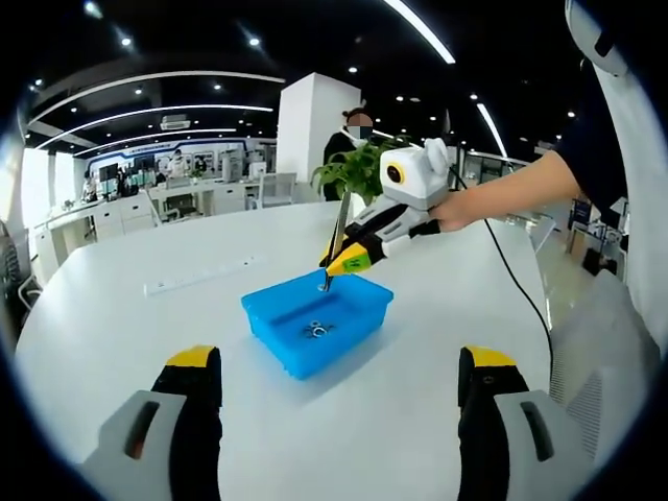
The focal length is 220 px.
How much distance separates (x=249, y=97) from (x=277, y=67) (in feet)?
4.651

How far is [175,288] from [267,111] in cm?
551.6

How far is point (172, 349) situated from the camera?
0.202 metres

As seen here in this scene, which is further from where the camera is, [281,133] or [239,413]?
[281,133]

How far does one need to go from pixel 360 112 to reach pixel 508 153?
15.325 feet

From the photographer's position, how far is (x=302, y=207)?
1134 millimetres

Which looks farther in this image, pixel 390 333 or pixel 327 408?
pixel 390 333

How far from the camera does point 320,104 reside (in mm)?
2834

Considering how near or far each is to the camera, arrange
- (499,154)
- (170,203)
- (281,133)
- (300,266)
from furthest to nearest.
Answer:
(499,154) → (281,133) → (170,203) → (300,266)

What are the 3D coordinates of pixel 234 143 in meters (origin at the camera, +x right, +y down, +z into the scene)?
(-2.996, -3.102, 5.300)

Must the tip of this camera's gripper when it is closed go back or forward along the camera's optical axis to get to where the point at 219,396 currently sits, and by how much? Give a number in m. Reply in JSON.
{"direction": "back", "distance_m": 0.042}

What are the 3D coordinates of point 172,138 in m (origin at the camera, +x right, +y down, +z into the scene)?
(-4.397, -2.998, 4.032)

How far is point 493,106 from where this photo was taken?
2.647m

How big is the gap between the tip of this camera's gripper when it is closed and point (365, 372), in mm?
132

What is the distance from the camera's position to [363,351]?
9.91 inches

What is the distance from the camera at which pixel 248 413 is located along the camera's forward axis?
6.04 inches

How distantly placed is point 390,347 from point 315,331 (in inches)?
3.95

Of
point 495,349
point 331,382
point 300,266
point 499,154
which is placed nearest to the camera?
point 331,382

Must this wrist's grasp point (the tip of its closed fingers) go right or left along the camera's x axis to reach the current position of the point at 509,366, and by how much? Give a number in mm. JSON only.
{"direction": "right", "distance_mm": 74}

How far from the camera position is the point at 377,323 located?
28.5cm

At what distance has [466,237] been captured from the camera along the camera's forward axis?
31.36 inches

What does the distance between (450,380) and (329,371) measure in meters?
0.143

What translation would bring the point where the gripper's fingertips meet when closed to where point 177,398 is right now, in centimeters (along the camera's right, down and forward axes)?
(-6.2, -0.5, -6.6)

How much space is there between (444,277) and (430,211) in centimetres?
26.2

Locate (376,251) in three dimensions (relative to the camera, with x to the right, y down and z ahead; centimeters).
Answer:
(4.1, 0.0, 23.5)

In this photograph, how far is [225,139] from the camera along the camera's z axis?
516.4cm

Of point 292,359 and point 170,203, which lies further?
point 170,203
